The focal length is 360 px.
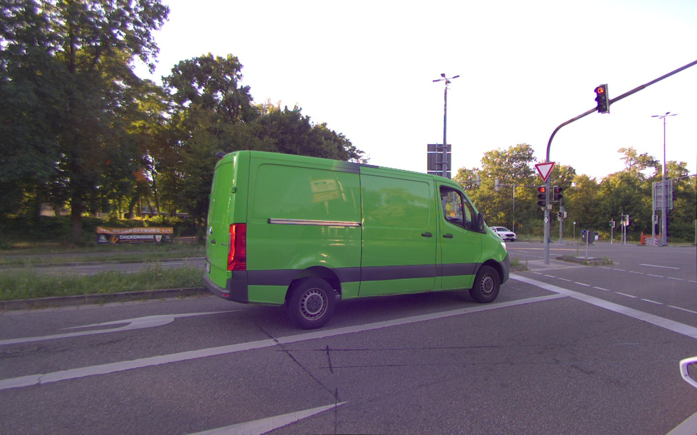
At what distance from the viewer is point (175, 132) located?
47516 millimetres

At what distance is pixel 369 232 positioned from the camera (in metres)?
5.39

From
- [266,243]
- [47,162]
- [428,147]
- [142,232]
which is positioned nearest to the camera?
[266,243]

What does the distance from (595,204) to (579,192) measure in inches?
158

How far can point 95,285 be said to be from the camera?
6373mm

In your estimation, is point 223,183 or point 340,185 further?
point 340,185

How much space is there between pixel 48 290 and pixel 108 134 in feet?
59.2

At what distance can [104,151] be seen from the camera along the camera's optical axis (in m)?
19.9

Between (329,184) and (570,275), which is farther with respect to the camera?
(570,275)

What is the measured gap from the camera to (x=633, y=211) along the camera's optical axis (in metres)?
56.2

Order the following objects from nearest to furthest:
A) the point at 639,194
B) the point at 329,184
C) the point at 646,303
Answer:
the point at 329,184 < the point at 646,303 < the point at 639,194

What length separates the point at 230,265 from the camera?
4409 mm

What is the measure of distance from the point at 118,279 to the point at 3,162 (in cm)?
1431

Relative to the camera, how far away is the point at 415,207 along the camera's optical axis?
19.5ft

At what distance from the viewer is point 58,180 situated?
18.6 meters

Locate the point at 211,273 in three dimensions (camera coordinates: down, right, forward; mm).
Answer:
(694, -1909, 4877)

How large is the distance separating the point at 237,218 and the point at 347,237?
1615 millimetres

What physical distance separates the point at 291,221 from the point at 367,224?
121cm

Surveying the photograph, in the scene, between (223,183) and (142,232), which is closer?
(223,183)

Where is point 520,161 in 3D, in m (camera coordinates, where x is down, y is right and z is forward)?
(-12.34, 37.10, 78.26)

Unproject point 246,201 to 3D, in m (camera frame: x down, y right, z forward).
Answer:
(-0.22, -1.31, 4.47)

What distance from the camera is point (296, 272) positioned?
5092mm

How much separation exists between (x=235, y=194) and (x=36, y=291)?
14.1ft
